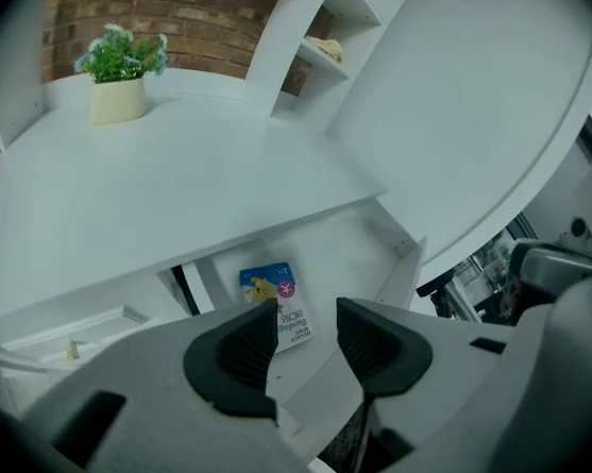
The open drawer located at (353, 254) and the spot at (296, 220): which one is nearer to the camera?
the spot at (296, 220)

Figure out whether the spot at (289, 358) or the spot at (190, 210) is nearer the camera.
the spot at (190, 210)

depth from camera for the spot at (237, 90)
approx. 43.5 centimeters

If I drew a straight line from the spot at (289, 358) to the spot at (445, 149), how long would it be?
approx. 88.5 centimeters

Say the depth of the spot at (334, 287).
approx. 32.0 centimeters

